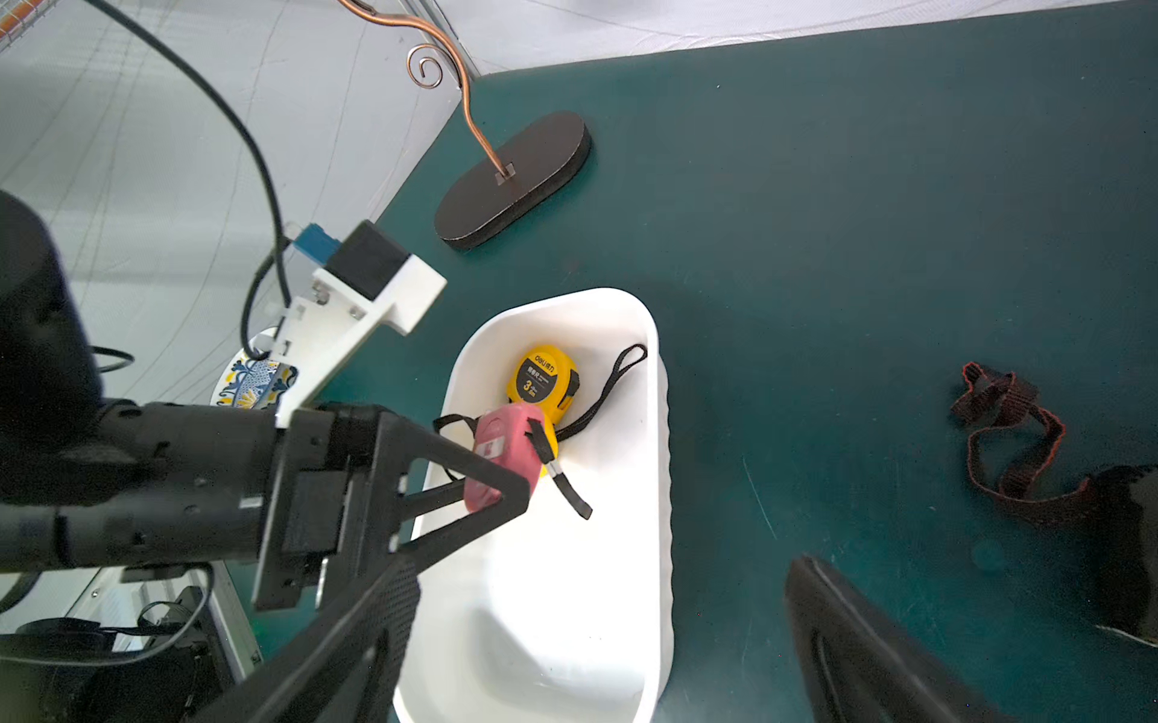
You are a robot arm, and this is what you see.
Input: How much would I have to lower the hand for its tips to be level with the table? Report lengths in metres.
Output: 0.179 m
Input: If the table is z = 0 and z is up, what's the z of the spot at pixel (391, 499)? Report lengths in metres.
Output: 0.162 m
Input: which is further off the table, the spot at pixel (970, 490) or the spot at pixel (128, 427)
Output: the spot at pixel (128, 427)
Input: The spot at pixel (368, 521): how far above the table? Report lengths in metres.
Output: 0.167 m
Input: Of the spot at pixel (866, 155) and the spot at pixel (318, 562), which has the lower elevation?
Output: the spot at pixel (866, 155)
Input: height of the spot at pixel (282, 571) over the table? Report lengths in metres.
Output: 0.176 m
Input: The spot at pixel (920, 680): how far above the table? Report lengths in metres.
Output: 0.195 m
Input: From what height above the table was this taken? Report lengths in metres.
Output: 0.277 m
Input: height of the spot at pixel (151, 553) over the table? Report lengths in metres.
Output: 0.197 m
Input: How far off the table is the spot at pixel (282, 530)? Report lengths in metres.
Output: 0.182 m
